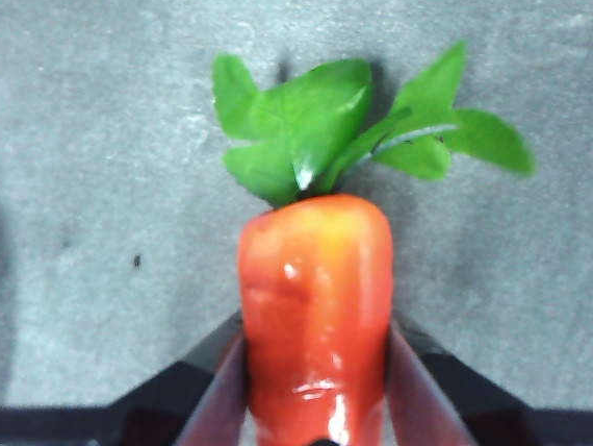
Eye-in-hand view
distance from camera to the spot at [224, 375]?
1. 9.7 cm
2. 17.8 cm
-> 1. 9.7 cm
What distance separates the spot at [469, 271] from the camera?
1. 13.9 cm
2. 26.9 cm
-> 1. 13.9 cm
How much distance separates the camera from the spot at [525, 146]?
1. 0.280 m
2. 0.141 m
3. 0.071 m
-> 2. 0.141 m
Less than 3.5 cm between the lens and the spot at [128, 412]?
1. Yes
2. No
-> 2. No
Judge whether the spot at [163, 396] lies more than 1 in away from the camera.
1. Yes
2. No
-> 1. Yes
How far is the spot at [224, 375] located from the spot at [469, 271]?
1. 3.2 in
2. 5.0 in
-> 1. 3.2 in
